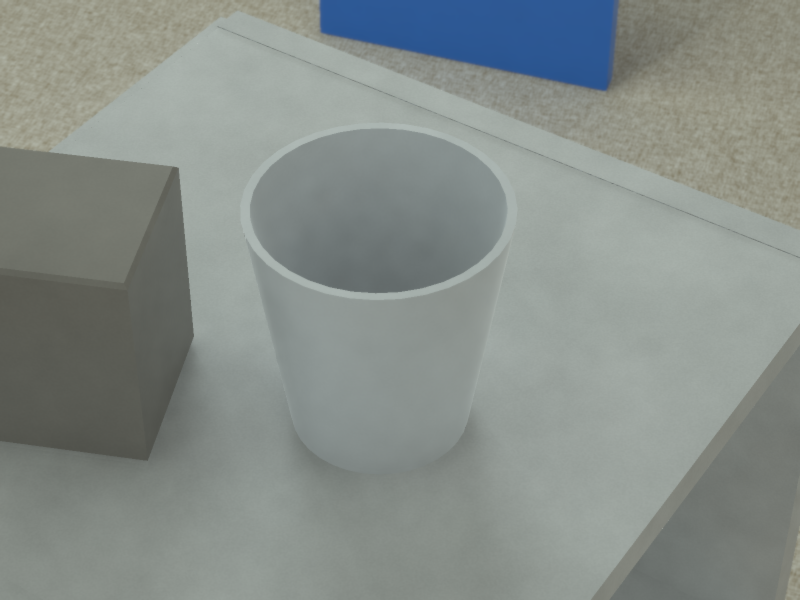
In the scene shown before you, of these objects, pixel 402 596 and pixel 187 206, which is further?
pixel 187 206

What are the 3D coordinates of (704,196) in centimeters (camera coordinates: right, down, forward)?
(11.5, -3.9, 77.0)

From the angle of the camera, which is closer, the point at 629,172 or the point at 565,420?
the point at 565,420

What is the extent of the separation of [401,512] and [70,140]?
0.233 metres

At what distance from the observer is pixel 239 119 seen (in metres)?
0.806

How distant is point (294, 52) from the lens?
2.753 feet

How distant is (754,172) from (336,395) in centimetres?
224.1

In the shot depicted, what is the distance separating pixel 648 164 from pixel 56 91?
0.858 m

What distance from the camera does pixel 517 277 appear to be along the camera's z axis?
73.7 centimetres

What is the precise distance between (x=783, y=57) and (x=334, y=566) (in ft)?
8.155

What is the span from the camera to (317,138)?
65.3 cm

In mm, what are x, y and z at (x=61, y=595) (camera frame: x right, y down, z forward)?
(-104, 91, 627)

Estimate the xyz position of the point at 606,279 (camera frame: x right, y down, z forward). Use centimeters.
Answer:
(7.5, -0.7, 73.6)

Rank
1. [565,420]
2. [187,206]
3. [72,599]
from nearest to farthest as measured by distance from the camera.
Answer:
1. [72,599]
2. [565,420]
3. [187,206]

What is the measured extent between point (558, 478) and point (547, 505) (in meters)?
0.013

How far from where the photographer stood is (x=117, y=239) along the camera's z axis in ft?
2.073

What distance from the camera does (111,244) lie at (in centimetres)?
63.0

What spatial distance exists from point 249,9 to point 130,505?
250.2 centimetres

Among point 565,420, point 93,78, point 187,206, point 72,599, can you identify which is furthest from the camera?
point 93,78

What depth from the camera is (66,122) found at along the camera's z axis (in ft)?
9.480

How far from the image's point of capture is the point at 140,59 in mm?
3003

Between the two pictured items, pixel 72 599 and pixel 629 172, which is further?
pixel 629 172

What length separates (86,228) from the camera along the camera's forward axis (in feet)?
2.085
